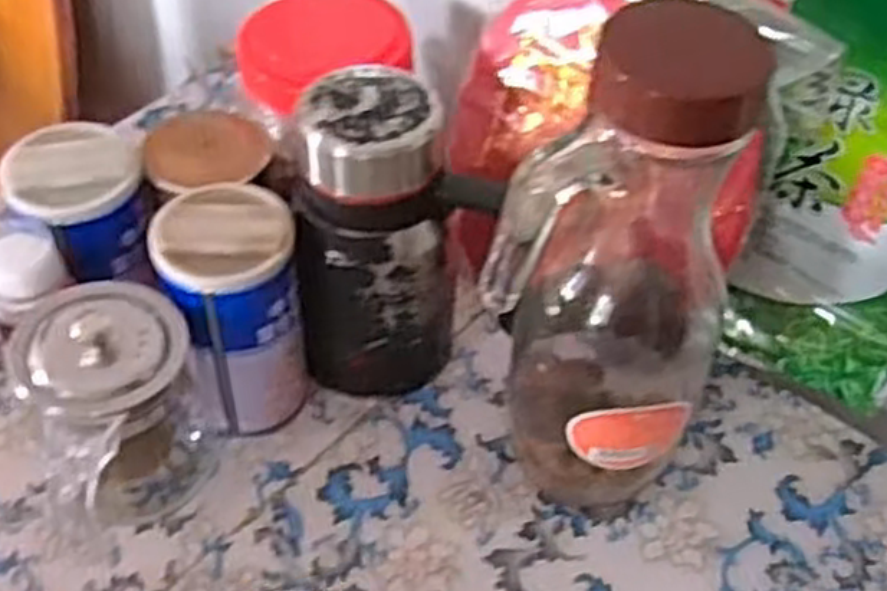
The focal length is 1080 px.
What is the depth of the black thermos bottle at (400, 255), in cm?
55.5
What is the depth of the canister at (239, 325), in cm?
54.6
